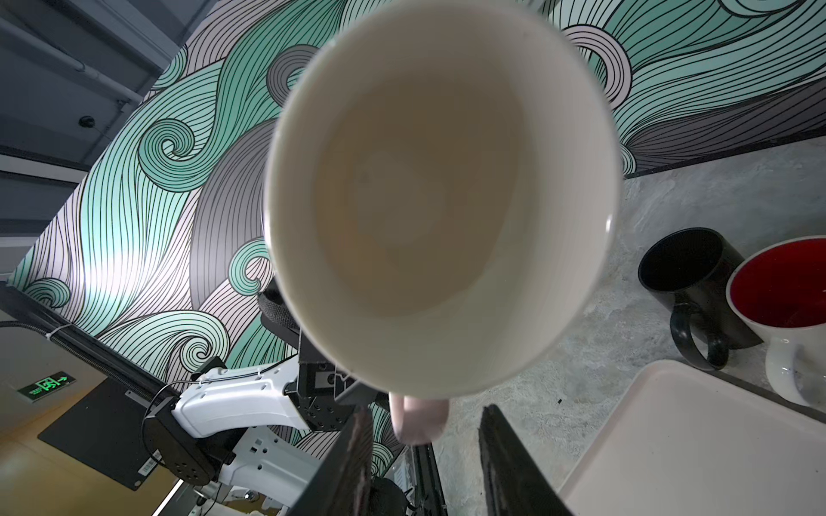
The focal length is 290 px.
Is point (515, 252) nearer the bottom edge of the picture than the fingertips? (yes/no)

No.

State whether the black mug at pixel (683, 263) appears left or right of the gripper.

right

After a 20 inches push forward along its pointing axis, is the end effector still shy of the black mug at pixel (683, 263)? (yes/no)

No.

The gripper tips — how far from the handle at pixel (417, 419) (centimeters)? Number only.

0.4

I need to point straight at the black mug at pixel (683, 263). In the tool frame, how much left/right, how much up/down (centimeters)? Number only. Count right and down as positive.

(30.8, 7.6)

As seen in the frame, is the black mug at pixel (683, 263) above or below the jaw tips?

Above.

